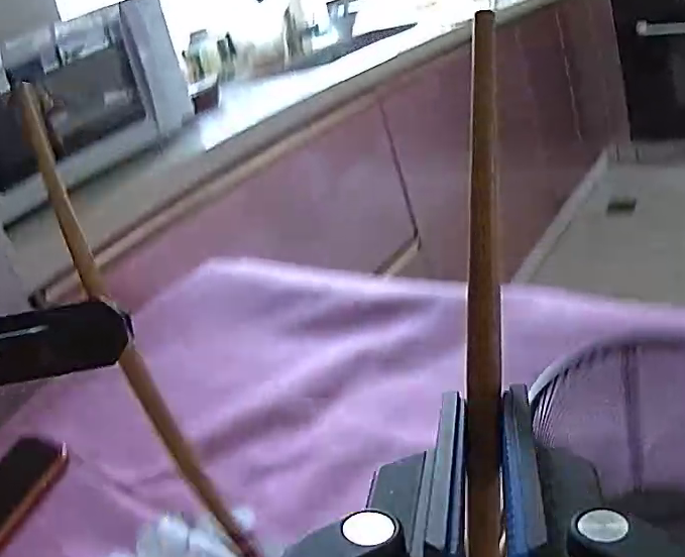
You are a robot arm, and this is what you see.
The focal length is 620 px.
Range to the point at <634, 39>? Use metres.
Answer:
1.973
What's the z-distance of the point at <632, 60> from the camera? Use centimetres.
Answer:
202.3
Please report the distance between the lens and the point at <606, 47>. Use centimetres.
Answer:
205.5
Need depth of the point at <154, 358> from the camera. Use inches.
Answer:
20.7
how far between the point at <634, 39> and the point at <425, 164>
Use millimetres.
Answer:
1290
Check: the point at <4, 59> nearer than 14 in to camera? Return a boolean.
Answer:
false
